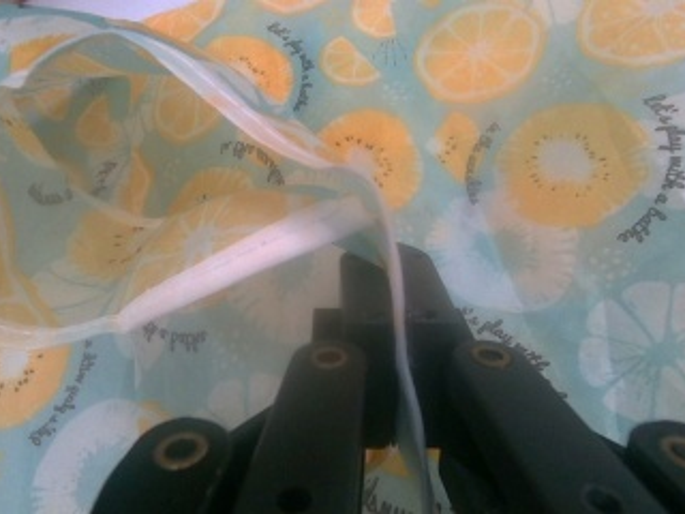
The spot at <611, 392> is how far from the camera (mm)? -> 126
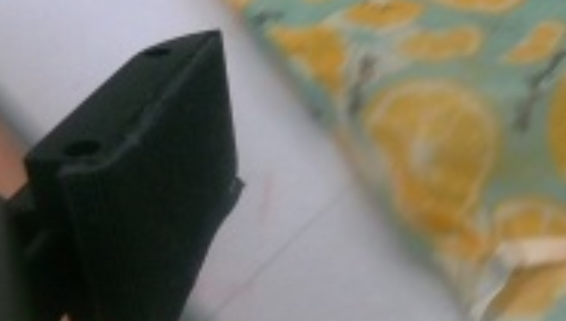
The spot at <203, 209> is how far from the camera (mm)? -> 101
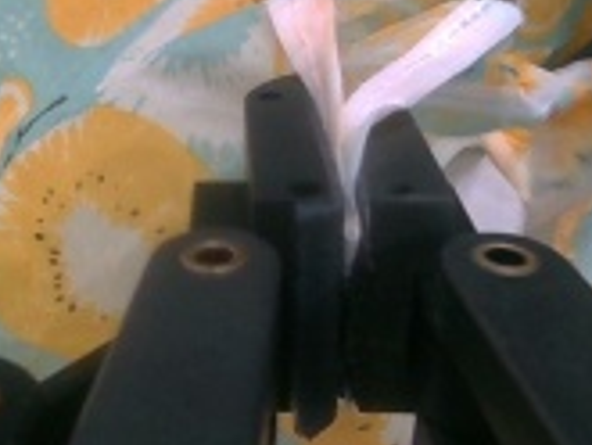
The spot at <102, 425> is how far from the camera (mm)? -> 60
